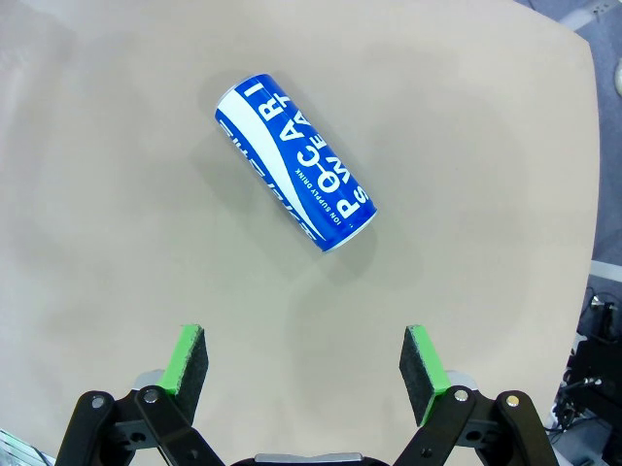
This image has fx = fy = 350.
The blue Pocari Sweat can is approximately 5.1 centimeters in width.
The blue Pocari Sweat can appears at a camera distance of 22.8 centimeters.
